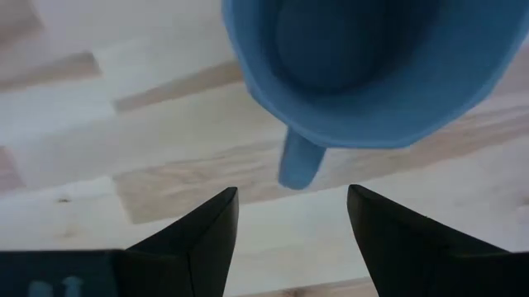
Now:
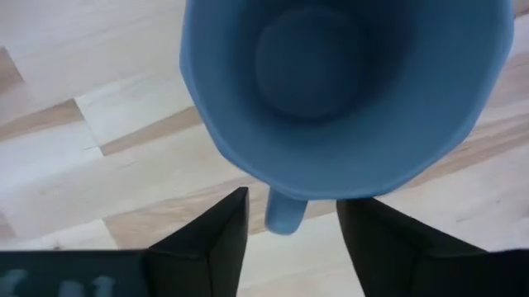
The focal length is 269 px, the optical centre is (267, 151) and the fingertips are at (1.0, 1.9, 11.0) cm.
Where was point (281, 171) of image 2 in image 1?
[304, 116]
